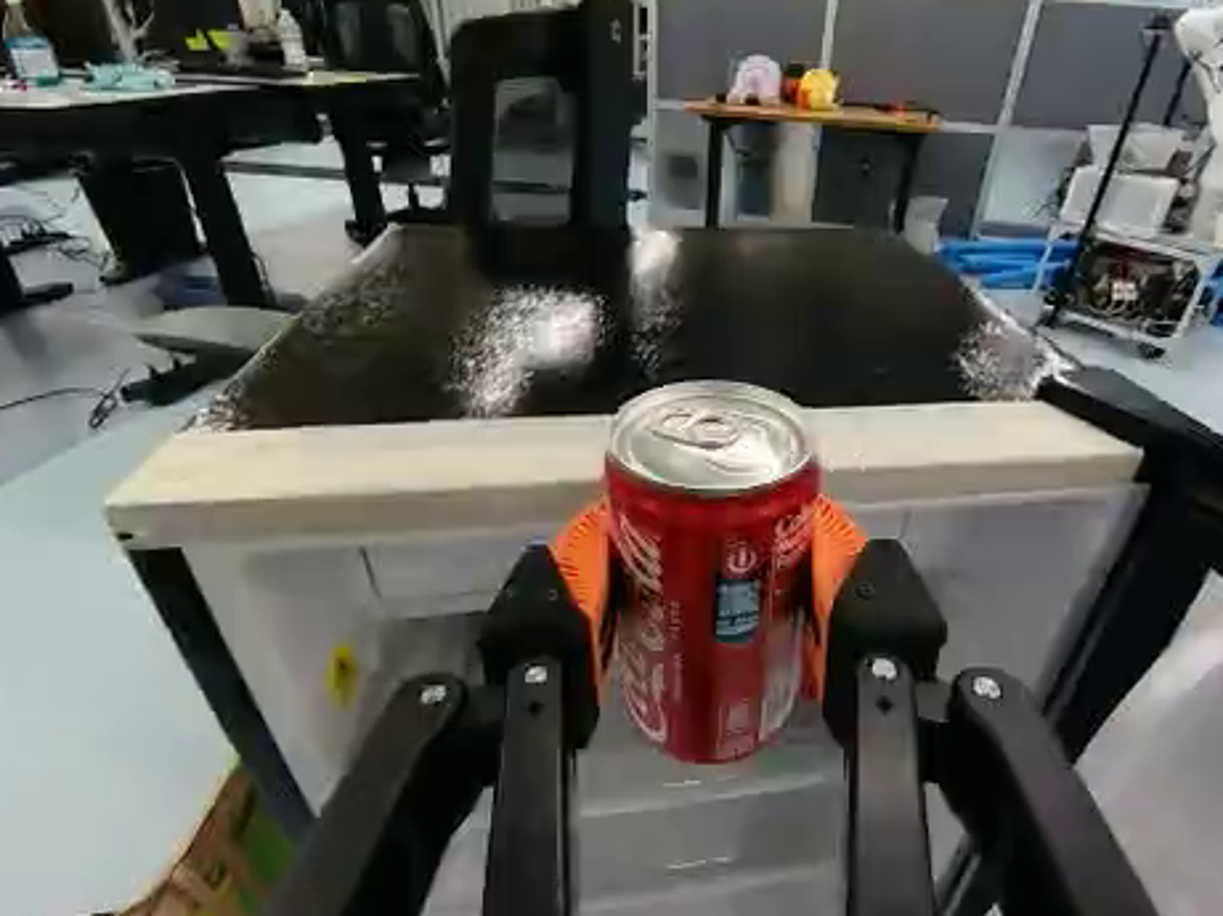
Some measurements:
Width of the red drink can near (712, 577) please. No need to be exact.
0.04 meters
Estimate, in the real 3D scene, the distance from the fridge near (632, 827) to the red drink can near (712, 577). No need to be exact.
0.50 meters
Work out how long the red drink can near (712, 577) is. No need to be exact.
0.11 meters
